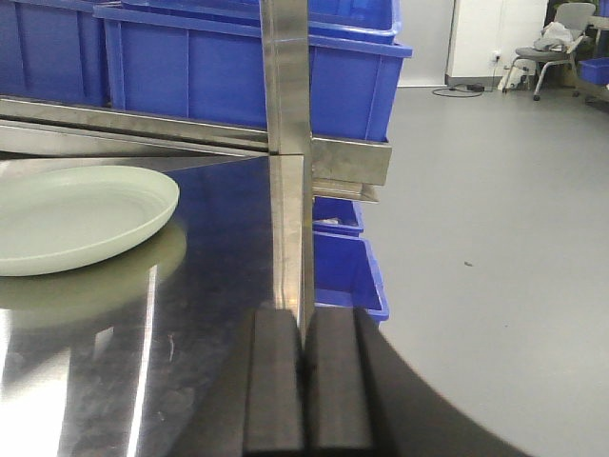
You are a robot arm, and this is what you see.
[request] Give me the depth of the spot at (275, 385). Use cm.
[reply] 8 cm
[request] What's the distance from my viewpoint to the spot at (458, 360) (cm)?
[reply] 139 cm
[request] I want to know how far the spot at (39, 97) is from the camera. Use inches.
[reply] 30 in
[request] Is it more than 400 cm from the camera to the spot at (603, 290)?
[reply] No
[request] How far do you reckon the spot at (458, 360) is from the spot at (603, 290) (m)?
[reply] 0.69 m
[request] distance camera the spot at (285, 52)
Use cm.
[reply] 65 cm
